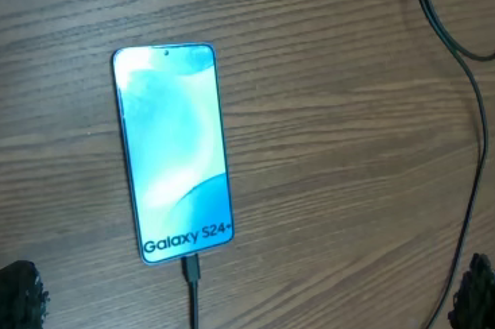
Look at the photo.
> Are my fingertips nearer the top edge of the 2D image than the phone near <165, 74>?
no
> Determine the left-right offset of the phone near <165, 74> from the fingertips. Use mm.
66 millimeters left
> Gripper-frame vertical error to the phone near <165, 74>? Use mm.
30 millimeters down
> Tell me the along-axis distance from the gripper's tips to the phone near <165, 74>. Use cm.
roughly 23.1 centimeters
